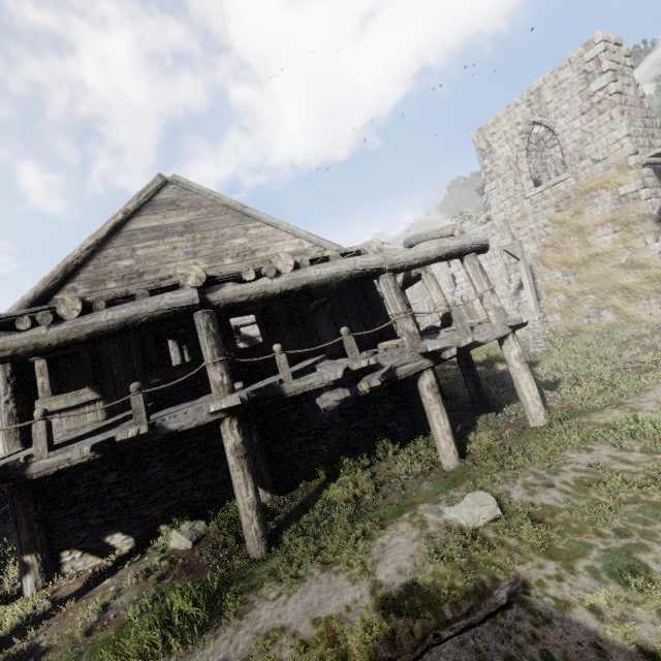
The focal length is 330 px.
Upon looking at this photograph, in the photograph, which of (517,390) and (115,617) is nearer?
(115,617)

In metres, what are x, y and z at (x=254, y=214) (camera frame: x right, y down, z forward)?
(-2.18, -3.33, 9.48)

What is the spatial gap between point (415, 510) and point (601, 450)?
140 inches

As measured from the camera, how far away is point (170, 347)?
1253cm

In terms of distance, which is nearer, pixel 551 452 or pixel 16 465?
pixel 16 465

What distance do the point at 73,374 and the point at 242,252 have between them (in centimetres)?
624

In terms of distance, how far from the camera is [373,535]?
17.7 feet

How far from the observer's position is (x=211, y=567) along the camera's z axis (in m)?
6.09

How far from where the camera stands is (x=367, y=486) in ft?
23.5

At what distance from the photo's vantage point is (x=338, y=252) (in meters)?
7.72

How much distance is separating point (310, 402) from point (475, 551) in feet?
17.3

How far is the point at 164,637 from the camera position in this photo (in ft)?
13.9

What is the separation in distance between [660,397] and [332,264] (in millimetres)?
7747

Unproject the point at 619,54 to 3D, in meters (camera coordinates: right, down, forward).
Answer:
(11.35, -10.86, 12.99)

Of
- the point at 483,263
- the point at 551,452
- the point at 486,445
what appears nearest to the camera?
the point at 551,452

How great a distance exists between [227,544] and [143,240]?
7.66 m

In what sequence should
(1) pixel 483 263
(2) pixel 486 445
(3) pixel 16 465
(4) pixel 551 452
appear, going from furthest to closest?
1. (1) pixel 483 263
2. (2) pixel 486 445
3. (4) pixel 551 452
4. (3) pixel 16 465

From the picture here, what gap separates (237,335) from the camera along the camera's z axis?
71.9 ft

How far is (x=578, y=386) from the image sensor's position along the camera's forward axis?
9.62 meters

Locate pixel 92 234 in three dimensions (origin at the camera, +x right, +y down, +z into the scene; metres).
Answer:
(-6.11, -2.45, 8.48)

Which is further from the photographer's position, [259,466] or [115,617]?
[259,466]

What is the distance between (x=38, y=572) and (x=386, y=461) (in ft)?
25.8

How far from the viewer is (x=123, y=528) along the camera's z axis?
7.47 m
